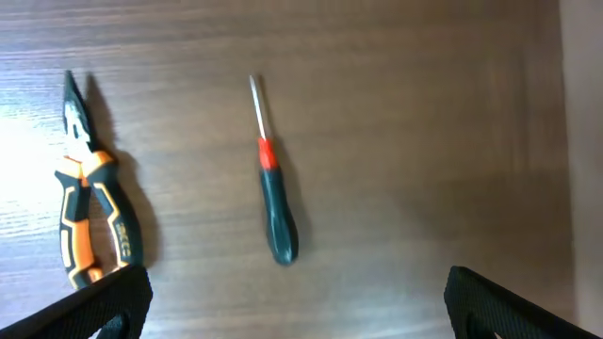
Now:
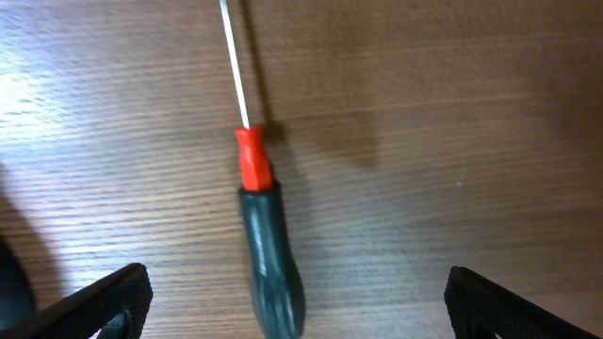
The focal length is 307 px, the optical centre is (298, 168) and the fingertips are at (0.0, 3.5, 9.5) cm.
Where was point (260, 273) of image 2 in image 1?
[271, 216]
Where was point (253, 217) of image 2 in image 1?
[267, 181]
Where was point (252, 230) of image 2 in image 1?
[266, 189]
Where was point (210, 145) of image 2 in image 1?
[243, 151]
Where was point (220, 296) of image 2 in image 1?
[248, 241]
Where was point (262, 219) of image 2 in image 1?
[271, 183]
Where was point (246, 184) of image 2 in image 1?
[263, 164]
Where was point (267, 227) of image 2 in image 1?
[274, 189]
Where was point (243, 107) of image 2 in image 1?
[261, 127]
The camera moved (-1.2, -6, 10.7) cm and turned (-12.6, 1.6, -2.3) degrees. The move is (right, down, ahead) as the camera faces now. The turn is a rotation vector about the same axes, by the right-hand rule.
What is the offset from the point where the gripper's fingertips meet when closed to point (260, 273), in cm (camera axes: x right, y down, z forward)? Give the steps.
Same point in image 1: (271, 216)
Lens distortion: small
Without the rotation = (271, 216) rotated by (12.6, -1.6, 2.3) degrees = (262, 147)
Parallax in y = 147 - 273 = -126 px
Pixels from centre = 147 - 168 = -21 px
Depth = (focal length * move down - pixels from centre * move ahead) / parallax = (307 * (-6) - (-21) * 10.7) / (-126) = (-1842 - (-224.7)) / (-126) = -1617.3 / (-126) = 12.8 cm
Right of the camera = (x - centre x) * depth / focal length = (260 - 298) * 12.8 / 307 = -1.6 cm
Down from the camera = (y - centre y) * depth / focal length = (273 - 168) * 12.8 / 307 = 4.4 cm
Offset = (right, down, depth) - fingertips = (-1.6, 4.4, 12.8) - (0.0, 3.5, 9.5) = (-1.6, 0.9, 3.3) cm
Between the fingers? no
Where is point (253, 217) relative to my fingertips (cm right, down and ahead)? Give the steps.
Same point in image 1: (267, 181)
Lens distortion: small
Without the rotation = (267, 181) rotated by (12.6, -1.6, 2.3) degrees = (259, 111)
Parallax in y = 111 - 217 = -106 px
Pixels from centre = 111 - 168 = -57 px
Depth = (focal length * move down - pixels from centre * move ahead) / parallax = (307 * (-6) - (-57) * 10.7) / (-106) = (-1842 - (-609.9)) / (-106) = -1232.1 / (-106) = 11.6 cm
Right of the camera = (x - centre x) * depth / focal length = (253 - 298) * 11.6 / 307 = -1.7 cm
Down from the camera = (y - centre y) * depth / focal length = (217 - 168) * 11.6 / 307 = 1.9 cm
Offset = (right, down, depth) - fingertips = (-1.7, 1.9, 11.6) - (0.0, 3.5, 9.5) = (-1.7, -1.6, 2.1) cm
Between the fingers? no
